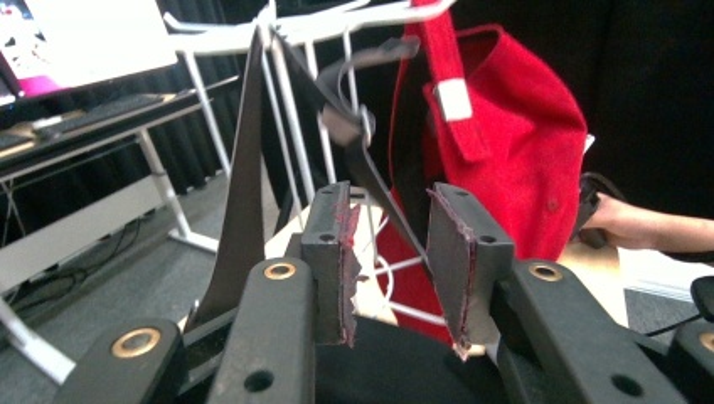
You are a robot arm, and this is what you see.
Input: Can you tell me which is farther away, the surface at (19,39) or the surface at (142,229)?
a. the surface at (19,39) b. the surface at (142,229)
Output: b
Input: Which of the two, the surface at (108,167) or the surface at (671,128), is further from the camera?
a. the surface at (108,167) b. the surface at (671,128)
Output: a
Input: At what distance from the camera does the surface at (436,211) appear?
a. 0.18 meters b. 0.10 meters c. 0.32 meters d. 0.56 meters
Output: b
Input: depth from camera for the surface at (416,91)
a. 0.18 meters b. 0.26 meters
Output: b
